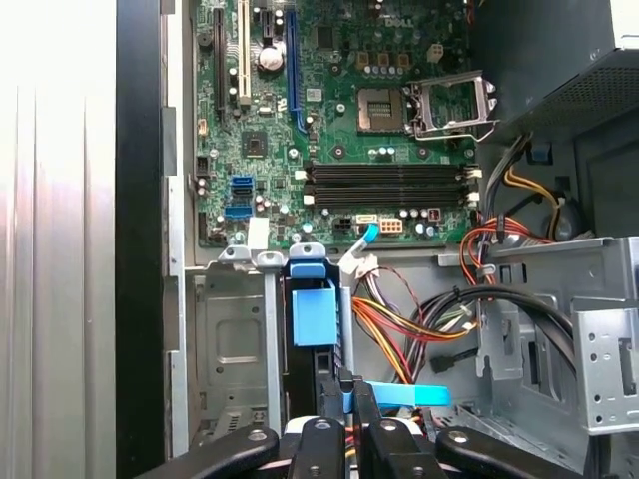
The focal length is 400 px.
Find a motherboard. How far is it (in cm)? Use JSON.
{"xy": [316, 92], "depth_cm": 34.3}
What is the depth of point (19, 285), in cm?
31.8
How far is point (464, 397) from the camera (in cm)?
34.9
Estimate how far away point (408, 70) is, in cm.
35.3
